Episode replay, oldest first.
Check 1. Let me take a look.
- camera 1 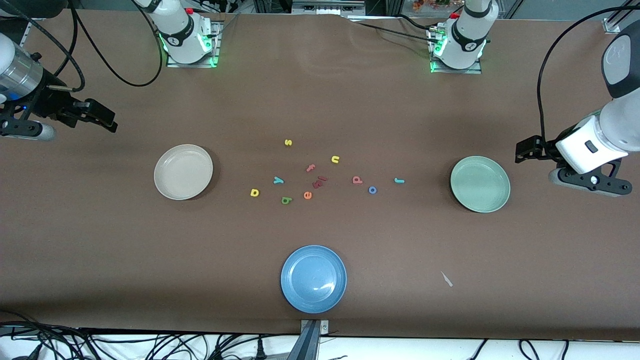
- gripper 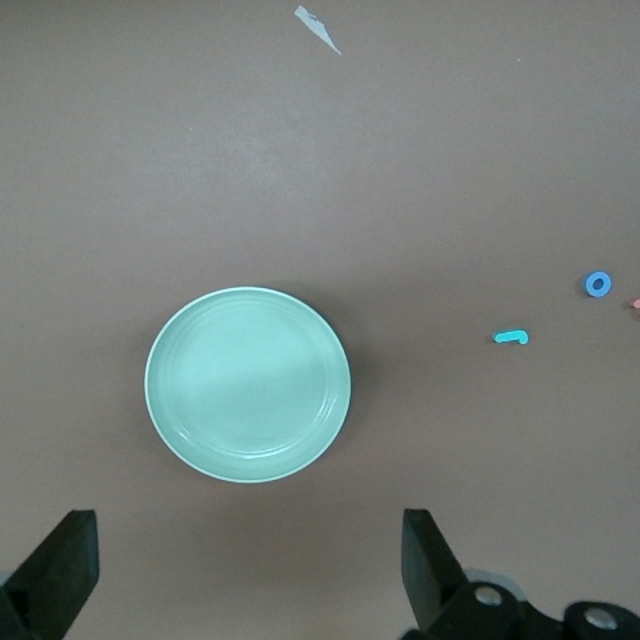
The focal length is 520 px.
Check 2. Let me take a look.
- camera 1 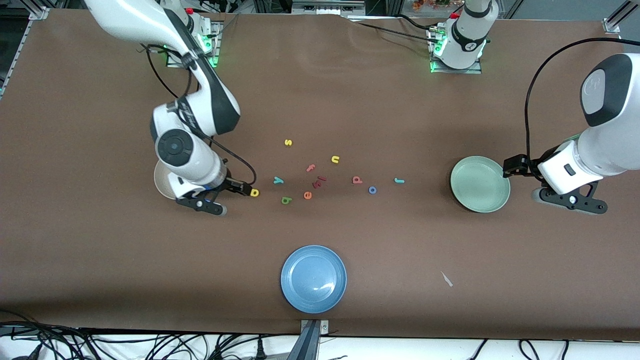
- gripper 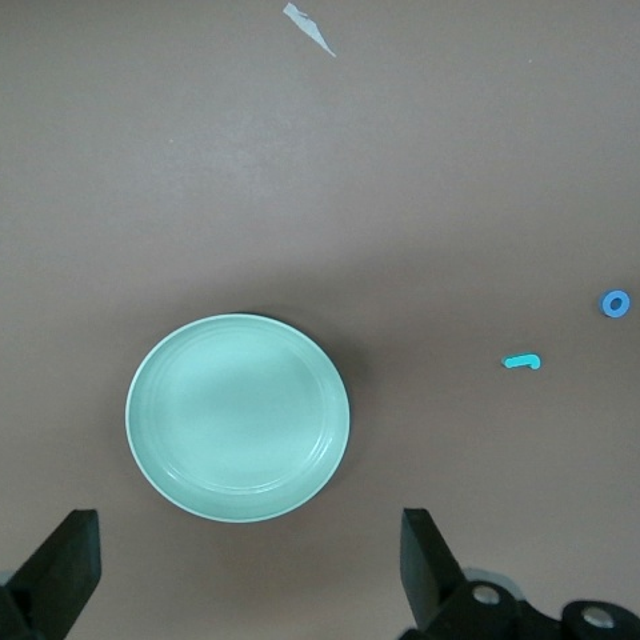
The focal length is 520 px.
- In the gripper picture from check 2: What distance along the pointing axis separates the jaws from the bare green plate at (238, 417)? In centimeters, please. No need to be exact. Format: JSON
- {"result_cm": 31}
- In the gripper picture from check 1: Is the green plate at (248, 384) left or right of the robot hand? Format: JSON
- {"result": "left"}
